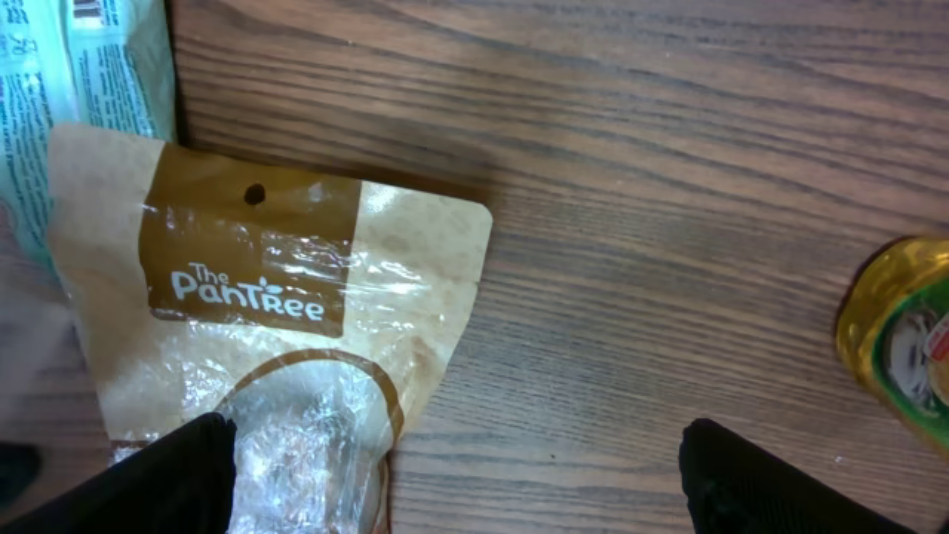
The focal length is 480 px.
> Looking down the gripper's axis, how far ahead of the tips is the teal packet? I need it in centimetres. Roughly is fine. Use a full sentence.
The gripper's remaining advance to be level with the teal packet is 10 cm.
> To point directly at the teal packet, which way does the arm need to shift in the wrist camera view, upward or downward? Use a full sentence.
To be aimed dead at the teal packet, I should move in my camera view up.
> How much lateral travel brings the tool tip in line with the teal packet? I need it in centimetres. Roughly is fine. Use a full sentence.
The left-right offset of the teal packet with respect to the end effector is 13 cm to the left.
